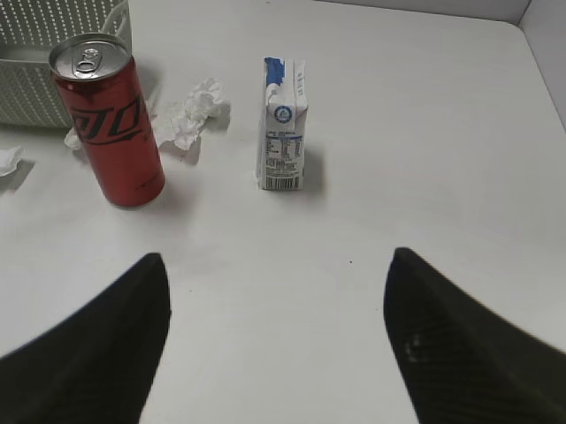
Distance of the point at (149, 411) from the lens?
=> 285 millimetres
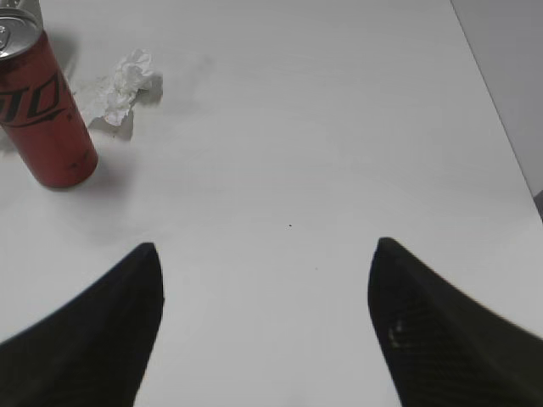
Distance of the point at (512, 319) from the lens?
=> 329 millimetres
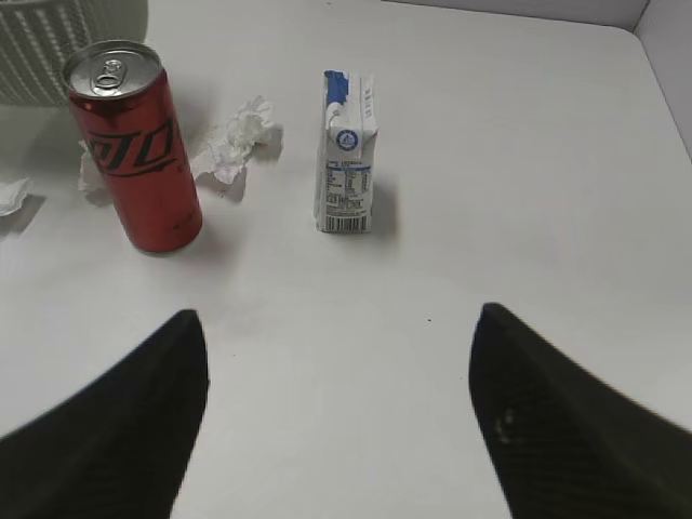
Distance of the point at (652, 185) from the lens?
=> 464 millimetres
